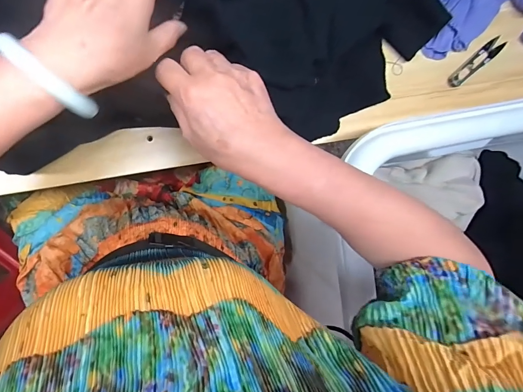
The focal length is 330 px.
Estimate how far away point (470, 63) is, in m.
0.457
